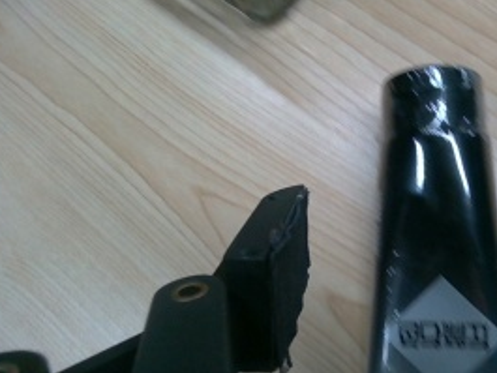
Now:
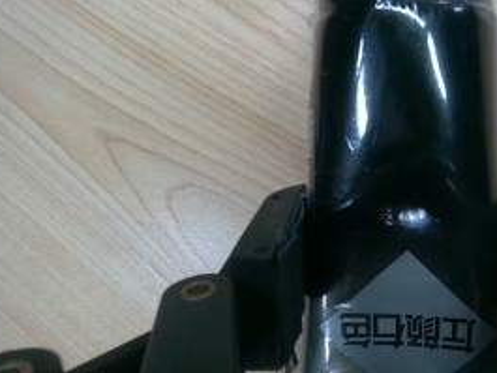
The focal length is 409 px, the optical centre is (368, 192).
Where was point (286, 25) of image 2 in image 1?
[349, 126]
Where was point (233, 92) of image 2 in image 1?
[307, 167]
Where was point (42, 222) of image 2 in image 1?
[130, 255]
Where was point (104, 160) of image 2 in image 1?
[195, 209]
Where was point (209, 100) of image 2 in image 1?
[288, 171]
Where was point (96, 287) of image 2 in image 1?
hidden
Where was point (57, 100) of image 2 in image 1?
[164, 163]
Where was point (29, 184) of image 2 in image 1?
[125, 225]
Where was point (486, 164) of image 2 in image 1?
[489, 217]
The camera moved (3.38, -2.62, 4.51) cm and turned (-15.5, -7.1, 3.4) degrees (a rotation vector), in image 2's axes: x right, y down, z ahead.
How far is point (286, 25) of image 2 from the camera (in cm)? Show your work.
In image 1: (349, 126)
Lens distortion: small
Corrected for the turn = (349, 126) rotated by (15.5, 7.1, -3.4) degrees = (393, 4)
Disparity in x = 393 − 286 = 107 px
Pixels from centre = 393 − 368 = 25 px
Depth = (focal length × move right − pixels from centre × move ahead) / disparity = (409 × 3.38 − 25 × 4.51) / 107 = (1382.42 − 112.75) / 107 = 1269.67 / 107 = 11.9 cm
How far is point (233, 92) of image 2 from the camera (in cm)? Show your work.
In image 1: (307, 167)
Lens distortion: small
Corrected for the turn = (307, 167) rotated by (15.5, 7.1, -3.4) degrees = (352, 54)
Disparity in x = 352 − 233 = 119 px
Pixels from centre = 352 − 368 = -16 px
Depth = (focal length × move right − pixels from centre × move ahead) / disparity = (409 × 3.38 − (-16) × 4.51) / 119 = (1382.42 − (-72.16)) / 119 = 1454.58 / 119 = 12.2 cm
